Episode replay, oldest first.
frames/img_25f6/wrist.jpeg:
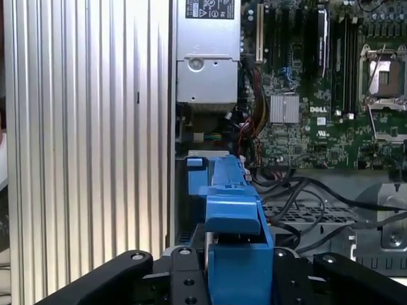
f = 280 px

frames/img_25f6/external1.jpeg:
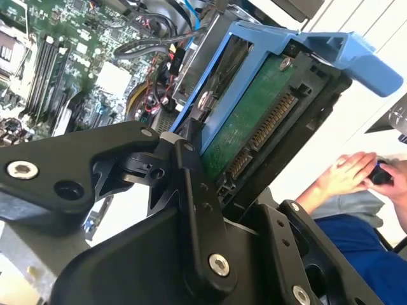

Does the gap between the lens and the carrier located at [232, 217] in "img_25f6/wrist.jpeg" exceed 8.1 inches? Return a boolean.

False

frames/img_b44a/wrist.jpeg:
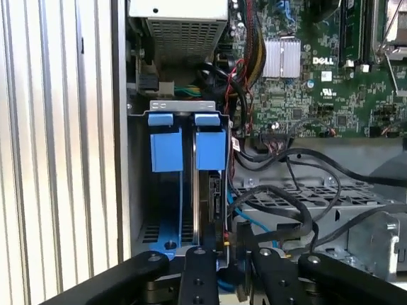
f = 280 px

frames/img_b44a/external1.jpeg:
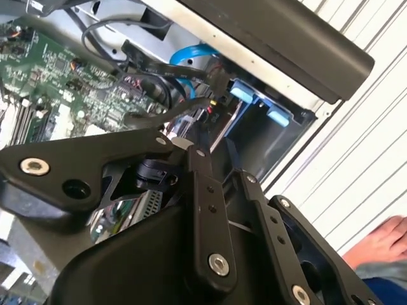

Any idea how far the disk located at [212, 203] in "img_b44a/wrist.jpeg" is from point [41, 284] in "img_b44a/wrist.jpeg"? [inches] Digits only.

10.6

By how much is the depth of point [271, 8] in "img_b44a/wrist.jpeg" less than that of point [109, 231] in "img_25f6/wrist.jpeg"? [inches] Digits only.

5.1

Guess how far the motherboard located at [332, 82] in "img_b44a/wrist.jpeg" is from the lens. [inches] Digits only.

13.4

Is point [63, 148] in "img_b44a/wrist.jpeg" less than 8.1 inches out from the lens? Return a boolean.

False

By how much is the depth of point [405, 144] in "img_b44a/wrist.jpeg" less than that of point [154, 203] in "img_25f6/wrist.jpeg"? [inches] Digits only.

3.4

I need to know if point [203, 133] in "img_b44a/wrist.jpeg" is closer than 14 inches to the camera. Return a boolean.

True

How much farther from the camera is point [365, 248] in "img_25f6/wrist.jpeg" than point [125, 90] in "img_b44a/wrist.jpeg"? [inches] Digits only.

7.4

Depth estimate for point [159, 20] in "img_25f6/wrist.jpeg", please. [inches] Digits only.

17.3

